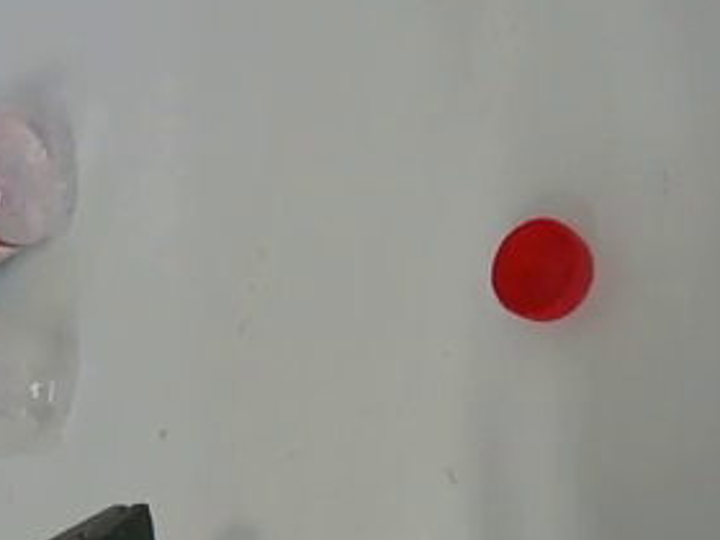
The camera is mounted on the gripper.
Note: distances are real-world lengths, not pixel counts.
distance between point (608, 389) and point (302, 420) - 12.3 cm
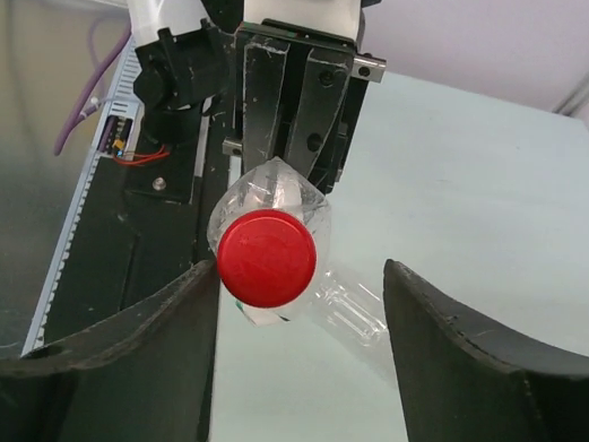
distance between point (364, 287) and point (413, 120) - 34.8 cm
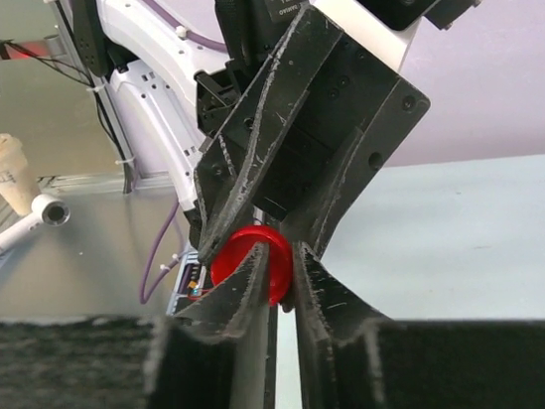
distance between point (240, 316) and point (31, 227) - 81.1 cm
